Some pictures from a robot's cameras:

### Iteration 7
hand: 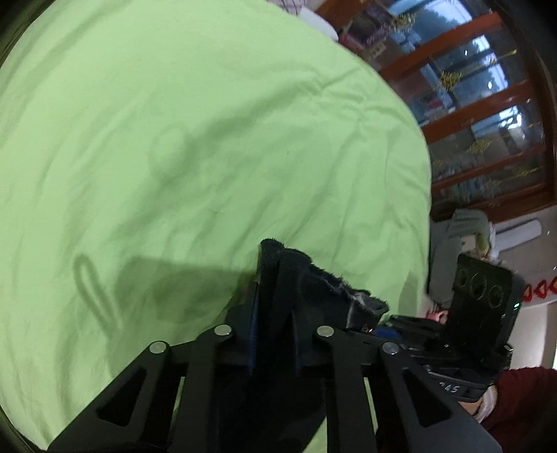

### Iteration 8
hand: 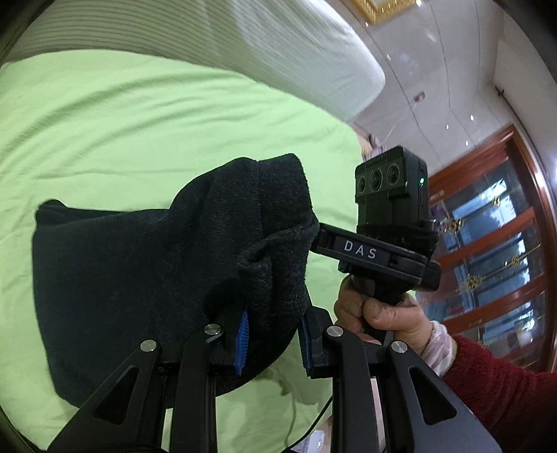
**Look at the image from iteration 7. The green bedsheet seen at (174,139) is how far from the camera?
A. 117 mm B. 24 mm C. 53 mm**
A

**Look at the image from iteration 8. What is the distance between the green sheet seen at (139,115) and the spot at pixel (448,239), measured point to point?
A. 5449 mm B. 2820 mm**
B

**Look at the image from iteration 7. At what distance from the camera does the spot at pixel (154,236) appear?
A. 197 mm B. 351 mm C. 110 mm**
C

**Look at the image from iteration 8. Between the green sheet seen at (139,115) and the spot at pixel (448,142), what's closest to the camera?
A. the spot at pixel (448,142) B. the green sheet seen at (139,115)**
B

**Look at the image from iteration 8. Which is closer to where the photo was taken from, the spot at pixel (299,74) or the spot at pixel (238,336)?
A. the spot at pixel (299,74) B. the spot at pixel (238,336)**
B

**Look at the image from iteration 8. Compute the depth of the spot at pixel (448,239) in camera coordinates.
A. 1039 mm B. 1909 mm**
B

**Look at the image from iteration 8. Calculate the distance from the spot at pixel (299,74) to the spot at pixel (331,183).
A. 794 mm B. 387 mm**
B

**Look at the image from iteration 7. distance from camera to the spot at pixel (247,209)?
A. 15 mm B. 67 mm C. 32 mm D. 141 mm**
D

